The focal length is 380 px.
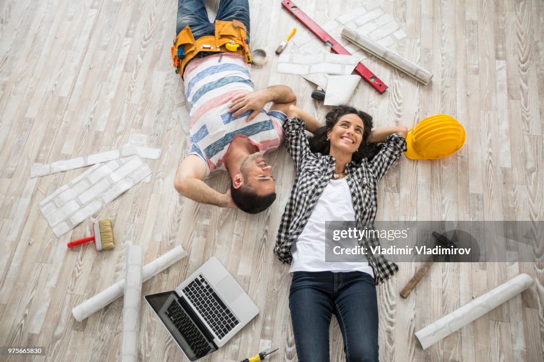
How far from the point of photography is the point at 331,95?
7.59 feet

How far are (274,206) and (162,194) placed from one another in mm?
652

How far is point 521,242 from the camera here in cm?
204

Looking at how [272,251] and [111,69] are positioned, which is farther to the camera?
[111,69]

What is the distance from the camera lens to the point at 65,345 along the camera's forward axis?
190cm

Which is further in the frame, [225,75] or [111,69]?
[111,69]

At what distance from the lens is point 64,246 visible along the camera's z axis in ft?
6.84

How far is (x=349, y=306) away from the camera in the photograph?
1.76m

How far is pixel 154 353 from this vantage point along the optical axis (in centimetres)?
189

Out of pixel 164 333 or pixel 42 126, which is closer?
pixel 164 333

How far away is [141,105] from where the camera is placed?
240 cm

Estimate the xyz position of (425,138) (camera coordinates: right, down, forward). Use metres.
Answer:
(0.82, -0.23, 2.04)

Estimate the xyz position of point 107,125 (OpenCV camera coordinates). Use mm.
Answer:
(-1017, -344, 2350)

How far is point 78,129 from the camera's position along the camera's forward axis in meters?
2.35

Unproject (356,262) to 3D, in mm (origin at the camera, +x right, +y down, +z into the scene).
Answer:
(408, 395, 1840)

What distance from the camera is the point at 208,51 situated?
2.18 metres

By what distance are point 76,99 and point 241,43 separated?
1.12m

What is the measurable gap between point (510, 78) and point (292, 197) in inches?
62.7

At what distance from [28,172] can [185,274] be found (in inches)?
45.0

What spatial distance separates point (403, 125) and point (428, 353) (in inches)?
49.6

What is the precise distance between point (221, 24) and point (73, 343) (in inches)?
74.7
